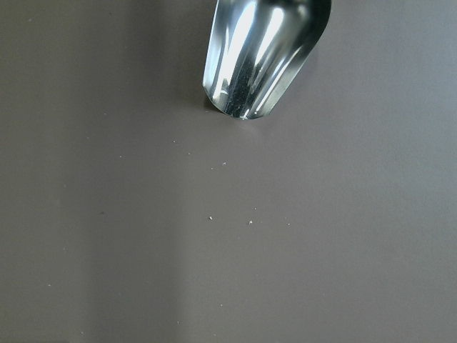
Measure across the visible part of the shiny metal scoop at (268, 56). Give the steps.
True size ≈ 8.9 cm
Edge pixels: (207, 46), (304, 62)
Apparent size = √((304 − 207)² + (62 − 46)²) = 98 px
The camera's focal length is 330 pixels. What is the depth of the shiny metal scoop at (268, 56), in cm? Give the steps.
Depth = focal length × true size ÷ apparent size = 330 × 8.9 ÷ 98 = 30.0 cm
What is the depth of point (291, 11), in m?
0.294
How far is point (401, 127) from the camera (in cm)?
32.9
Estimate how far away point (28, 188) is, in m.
0.322
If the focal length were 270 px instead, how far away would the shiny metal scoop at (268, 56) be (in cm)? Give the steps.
Depth = focal length × true size ÷ apparent size = 270 × 8.9 ÷ 98 = 24.5 cm
